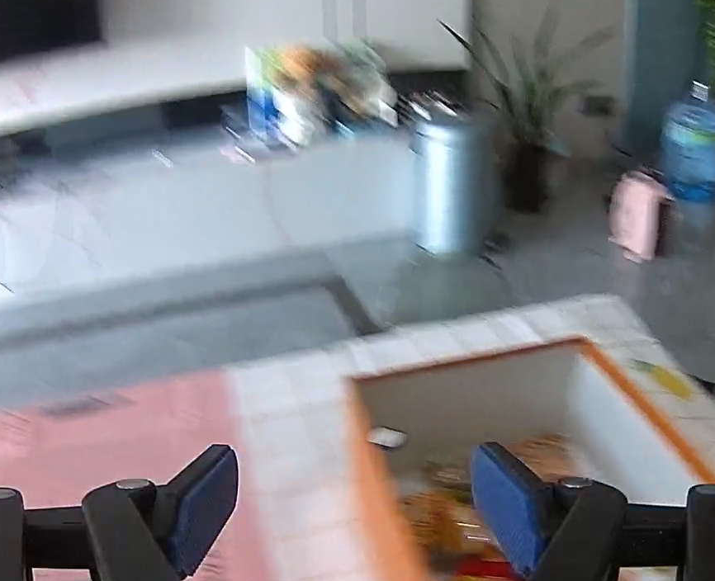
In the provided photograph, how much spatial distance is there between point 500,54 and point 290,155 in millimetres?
890

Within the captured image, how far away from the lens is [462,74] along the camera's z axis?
2034 millimetres

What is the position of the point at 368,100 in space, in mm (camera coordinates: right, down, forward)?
(36, -602, 1886)

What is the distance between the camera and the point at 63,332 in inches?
59.07

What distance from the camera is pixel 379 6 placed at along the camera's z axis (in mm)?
1843

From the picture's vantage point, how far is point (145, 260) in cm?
172.6

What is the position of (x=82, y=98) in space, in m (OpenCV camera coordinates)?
(-0.836, -0.592, 1.688)

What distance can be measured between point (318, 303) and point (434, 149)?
21.23 inches

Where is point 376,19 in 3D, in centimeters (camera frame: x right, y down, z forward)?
(6.1, -87.9, 186.1)

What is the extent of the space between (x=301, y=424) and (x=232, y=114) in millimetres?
1532

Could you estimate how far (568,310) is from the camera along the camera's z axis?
0.752 metres

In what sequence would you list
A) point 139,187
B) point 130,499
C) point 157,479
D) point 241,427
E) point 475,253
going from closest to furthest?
point 130,499, point 157,479, point 241,427, point 139,187, point 475,253

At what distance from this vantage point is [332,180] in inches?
71.52

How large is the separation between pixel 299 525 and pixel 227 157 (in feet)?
4.727

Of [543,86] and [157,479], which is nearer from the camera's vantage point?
[157,479]

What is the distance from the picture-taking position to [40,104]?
1.648m

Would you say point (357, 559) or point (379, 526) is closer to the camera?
point (379, 526)

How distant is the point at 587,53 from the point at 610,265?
0.949 metres

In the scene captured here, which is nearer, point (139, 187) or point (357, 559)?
point (357, 559)

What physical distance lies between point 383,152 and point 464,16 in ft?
1.978

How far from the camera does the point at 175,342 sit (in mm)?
1456

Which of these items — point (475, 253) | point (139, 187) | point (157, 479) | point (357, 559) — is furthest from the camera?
point (475, 253)

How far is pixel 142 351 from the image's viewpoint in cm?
142.3
